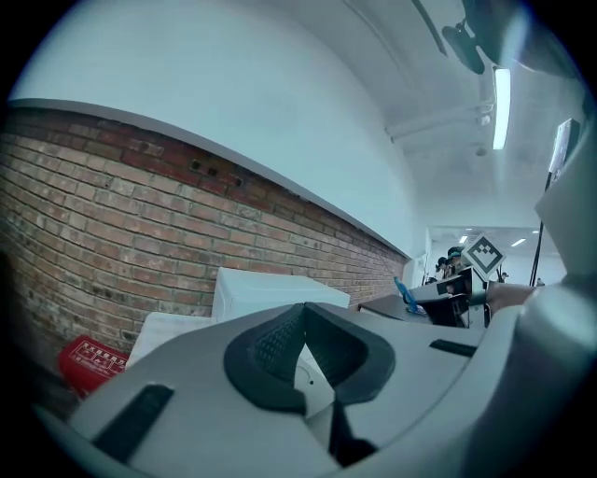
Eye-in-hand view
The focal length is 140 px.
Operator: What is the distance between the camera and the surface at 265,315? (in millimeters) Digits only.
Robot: 87
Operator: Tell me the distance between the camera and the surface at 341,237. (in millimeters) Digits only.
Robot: 1052
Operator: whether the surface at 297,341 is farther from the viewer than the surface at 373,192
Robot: No
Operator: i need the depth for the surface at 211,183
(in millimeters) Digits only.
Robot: 519
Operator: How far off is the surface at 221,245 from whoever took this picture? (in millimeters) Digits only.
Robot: 559
